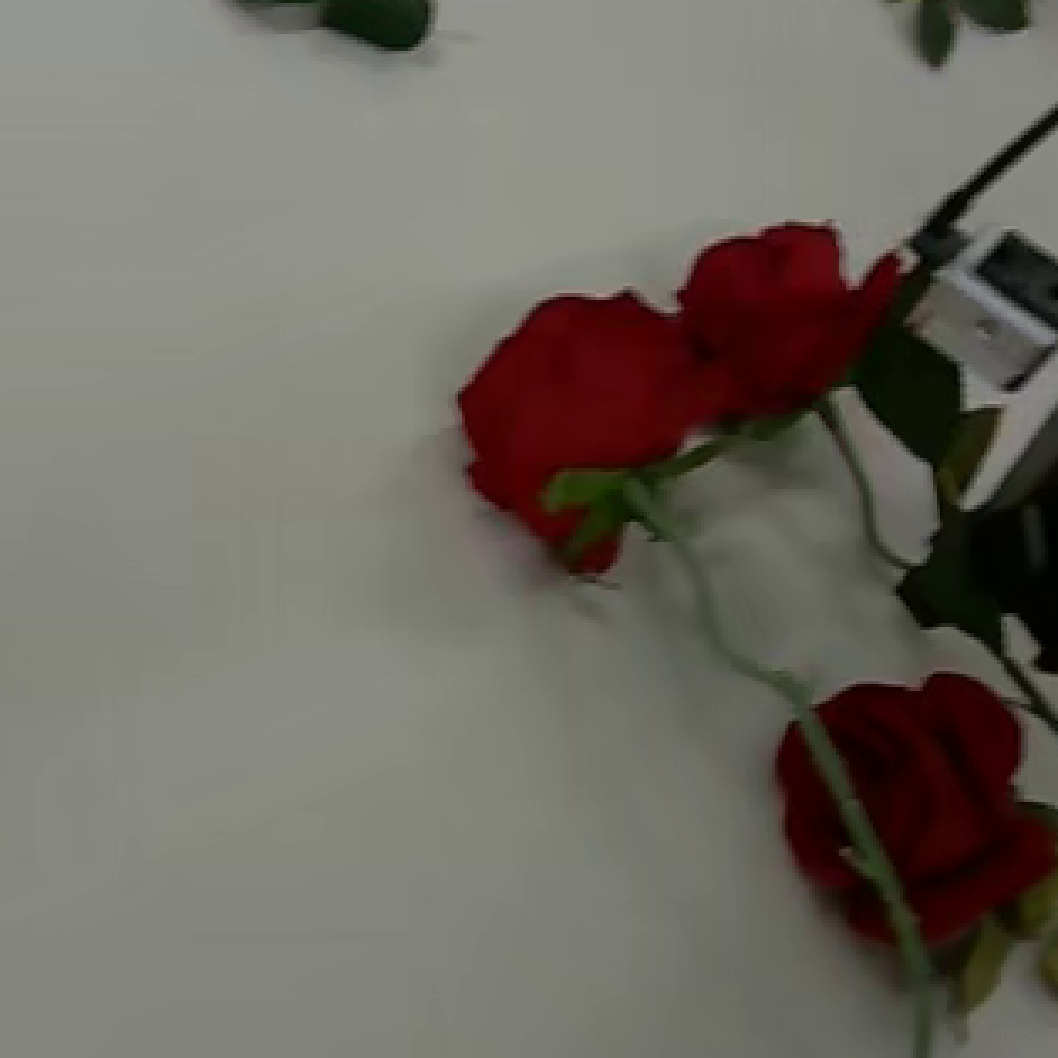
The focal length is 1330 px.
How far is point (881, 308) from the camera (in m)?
0.454
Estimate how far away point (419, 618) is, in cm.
43.7
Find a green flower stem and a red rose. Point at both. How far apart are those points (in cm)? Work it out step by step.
Green flower stem: at (641, 496), depth: about 42.7 cm
Red rose: at (783, 318), depth: about 45.0 cm
Difference in the image plane: about 8.3 cm
Depth difference = 45.0 - 42.7 = 2.3 cm
Distance = sqrt(difference in the image plane^2 + depth difference^2) = sqrt(8.3^2 + 2.3^2) = 8.6 cm
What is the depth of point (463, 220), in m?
0.511
